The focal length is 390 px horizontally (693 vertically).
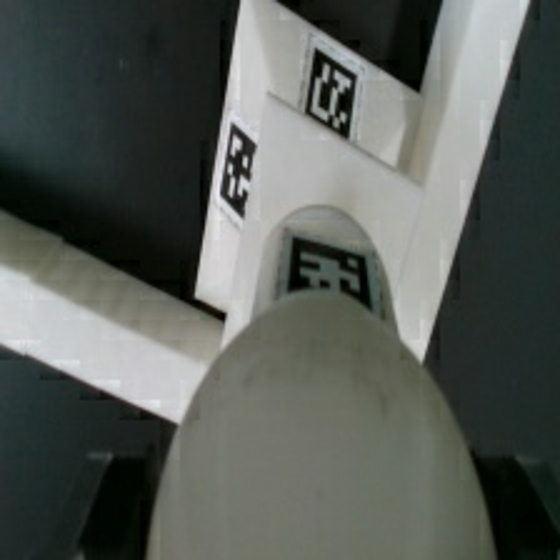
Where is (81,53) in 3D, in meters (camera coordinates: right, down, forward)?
(-0.090, -0.055, 0.175)

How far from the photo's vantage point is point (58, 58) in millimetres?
176

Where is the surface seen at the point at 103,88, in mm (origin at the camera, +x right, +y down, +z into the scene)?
(-81, -47, 179)

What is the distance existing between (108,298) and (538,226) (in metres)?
0.209

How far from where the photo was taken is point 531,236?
201mm

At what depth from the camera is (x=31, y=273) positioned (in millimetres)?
168

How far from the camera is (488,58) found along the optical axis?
5.94 inches

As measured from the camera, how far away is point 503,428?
0.225 meters

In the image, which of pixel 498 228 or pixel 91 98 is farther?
pixel 498 228

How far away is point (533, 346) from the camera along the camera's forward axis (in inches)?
8.45

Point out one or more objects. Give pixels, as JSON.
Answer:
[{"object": "bulb", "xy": [313, 438]}]

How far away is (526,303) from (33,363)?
0.845 feet

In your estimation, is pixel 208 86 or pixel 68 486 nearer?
pixel 208 86

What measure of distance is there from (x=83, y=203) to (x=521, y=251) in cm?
21.7

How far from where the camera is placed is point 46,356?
0.560 ft

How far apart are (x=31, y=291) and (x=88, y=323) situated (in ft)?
0.079

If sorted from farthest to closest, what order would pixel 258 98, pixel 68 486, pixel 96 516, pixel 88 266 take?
pixel 68 486
pixel 88 266
pixel 258 98
pixel 96 516

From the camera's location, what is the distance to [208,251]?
18.3 centimetres
